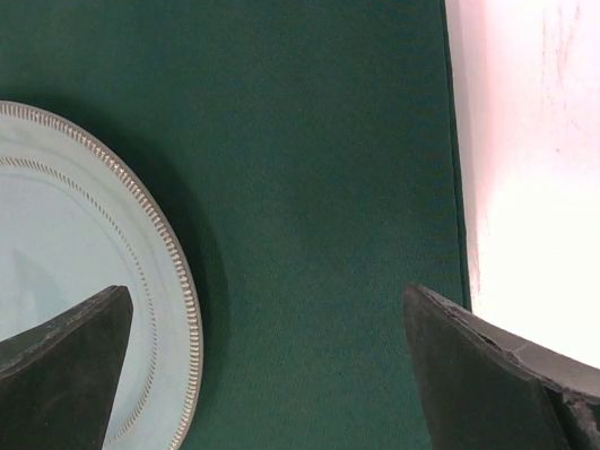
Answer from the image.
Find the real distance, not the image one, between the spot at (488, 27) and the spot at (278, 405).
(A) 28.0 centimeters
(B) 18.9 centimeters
B
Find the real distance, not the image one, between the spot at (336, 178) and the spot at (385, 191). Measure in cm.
2.2 centimeters
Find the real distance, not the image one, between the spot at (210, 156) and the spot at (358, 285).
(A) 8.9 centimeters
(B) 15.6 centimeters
A
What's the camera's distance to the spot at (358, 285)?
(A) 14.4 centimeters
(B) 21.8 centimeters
B
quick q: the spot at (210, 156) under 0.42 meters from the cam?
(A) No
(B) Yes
B
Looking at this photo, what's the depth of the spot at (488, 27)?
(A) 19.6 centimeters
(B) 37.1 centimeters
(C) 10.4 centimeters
A
